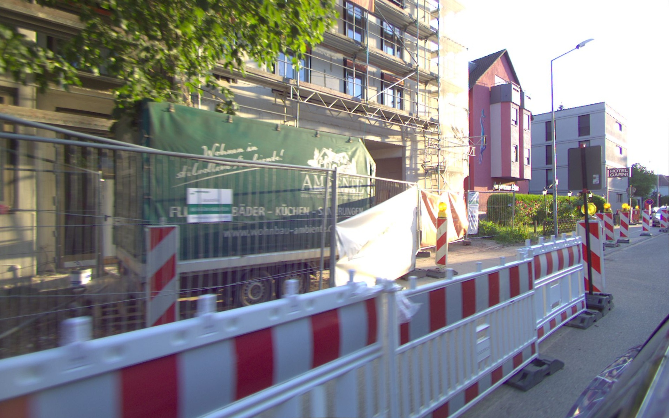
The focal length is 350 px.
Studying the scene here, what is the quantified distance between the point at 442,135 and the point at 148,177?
14095mm

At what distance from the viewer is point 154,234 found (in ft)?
11.4

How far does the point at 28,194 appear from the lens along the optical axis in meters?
7.53

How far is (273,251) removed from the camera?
197 inches

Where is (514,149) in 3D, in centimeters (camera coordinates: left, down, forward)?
(-1415, -410, 2648)

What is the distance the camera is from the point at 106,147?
2.67m

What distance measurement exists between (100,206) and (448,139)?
1412cm

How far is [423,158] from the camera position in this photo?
16811mm

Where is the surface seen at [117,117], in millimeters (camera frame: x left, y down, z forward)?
(2430, -958, 3957)

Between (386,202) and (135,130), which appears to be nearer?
(135,130)

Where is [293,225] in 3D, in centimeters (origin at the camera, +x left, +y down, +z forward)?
(49, 27, 457)

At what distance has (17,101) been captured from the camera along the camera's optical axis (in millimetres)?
7454

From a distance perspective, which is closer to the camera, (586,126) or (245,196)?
(245,196)

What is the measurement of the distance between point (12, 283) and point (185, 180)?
6.28 metres

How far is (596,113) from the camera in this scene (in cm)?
3952

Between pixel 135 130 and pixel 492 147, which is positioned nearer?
pixel 135 130

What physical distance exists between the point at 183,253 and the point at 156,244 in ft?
3.45

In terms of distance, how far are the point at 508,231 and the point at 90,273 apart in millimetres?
14184

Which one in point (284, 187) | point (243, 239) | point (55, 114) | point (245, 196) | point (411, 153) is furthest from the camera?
point (411, 153)

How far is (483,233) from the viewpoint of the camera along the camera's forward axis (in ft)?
47.8

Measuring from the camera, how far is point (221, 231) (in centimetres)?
428

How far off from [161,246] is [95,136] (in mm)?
1251

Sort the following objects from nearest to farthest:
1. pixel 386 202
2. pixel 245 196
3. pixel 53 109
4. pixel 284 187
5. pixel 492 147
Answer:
1. pixel 245 196
2. pixel 284 187
3. pixel 386 202
4. pixel 53 109
5. pixel 492 147
